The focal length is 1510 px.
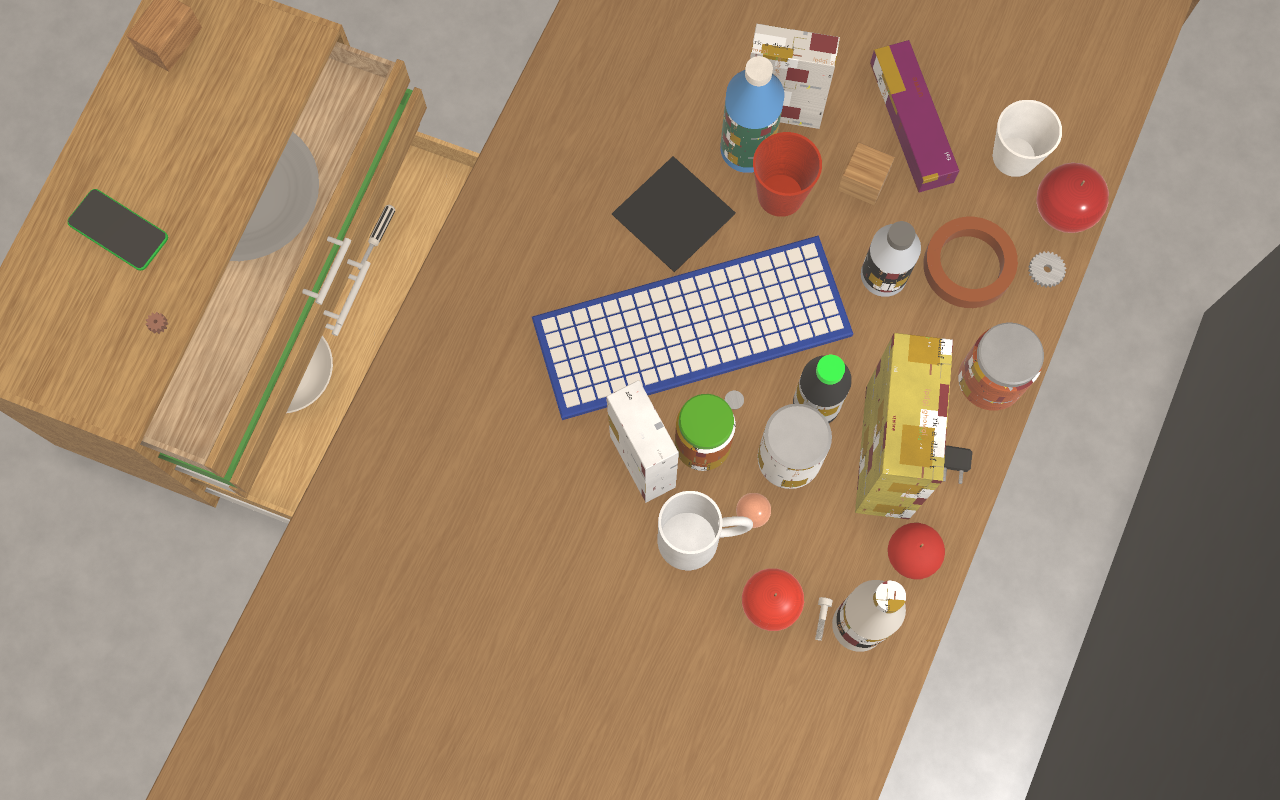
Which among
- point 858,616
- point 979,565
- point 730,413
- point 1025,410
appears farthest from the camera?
point 979,565

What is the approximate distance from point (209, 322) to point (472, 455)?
2.657ft

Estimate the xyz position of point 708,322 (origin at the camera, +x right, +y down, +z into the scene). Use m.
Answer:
(0.081, -0.092, 1.779)

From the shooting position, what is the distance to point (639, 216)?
182.6 centimetres

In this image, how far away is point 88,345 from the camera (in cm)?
227.8

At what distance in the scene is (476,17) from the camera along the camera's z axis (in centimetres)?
291.1

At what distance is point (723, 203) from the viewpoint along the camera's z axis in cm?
183.0

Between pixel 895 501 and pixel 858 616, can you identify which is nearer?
pixel 858 616

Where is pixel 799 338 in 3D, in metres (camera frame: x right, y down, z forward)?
(0.188, -0.072, 1.771)

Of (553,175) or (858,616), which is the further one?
(553,175)

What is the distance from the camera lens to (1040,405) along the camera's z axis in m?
2.699

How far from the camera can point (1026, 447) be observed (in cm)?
267.8

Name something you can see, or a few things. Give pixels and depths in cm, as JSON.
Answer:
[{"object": "box", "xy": [799, 69], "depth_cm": 172.6}, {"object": "can", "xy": [794, 446], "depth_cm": 164.0}]

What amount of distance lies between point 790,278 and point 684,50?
0.334 metres

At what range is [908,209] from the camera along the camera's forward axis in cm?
183.1

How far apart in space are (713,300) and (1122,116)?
0.566m

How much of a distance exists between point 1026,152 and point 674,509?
0.629 metres

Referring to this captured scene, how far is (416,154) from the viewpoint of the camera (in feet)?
8.945
